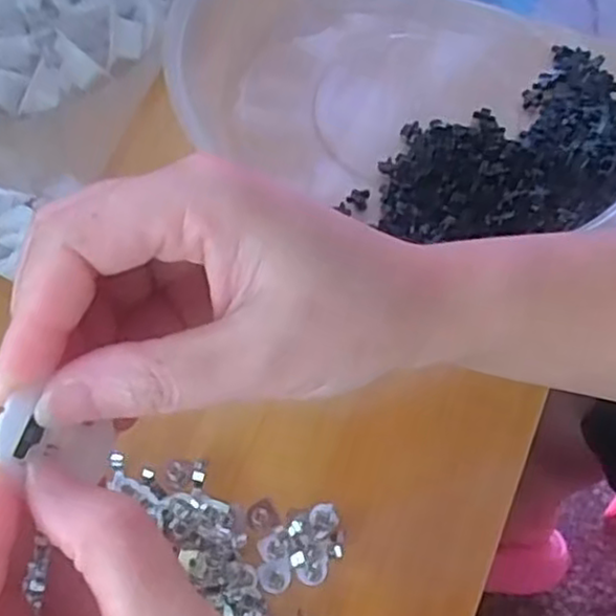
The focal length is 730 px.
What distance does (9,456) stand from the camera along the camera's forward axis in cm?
17.7

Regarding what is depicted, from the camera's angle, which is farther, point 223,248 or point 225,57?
point 225,57

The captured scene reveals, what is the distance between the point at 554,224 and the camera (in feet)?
1.018

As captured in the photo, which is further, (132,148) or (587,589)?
(587,589)

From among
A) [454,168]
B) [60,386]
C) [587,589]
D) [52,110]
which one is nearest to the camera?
[60,386]

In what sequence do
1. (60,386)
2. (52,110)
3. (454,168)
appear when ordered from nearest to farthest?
(60,386)
(454,168)
(52,110)

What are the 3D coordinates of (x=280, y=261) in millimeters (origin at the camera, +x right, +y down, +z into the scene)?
(-7, -11, 187)

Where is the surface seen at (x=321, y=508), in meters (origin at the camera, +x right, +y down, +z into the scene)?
(0.005, 0.077, 0.274)

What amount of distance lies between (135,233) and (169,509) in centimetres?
13.3

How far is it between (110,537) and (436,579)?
0.145 metres

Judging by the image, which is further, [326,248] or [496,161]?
[496,161]

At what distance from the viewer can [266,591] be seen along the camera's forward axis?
10.37 inches

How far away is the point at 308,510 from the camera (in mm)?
274

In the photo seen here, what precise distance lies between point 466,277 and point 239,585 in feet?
0.460

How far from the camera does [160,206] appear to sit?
0.181 m

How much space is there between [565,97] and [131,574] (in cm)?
31.6

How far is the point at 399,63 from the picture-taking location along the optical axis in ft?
1.271

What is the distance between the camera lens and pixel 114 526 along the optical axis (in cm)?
16.6

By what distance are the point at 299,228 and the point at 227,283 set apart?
0.023 m

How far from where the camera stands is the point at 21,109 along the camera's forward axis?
1.230 ft

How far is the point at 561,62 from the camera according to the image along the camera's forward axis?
38.7 cm

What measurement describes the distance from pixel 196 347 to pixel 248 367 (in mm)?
14

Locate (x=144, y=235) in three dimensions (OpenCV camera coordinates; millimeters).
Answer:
(-39, -17, 183)
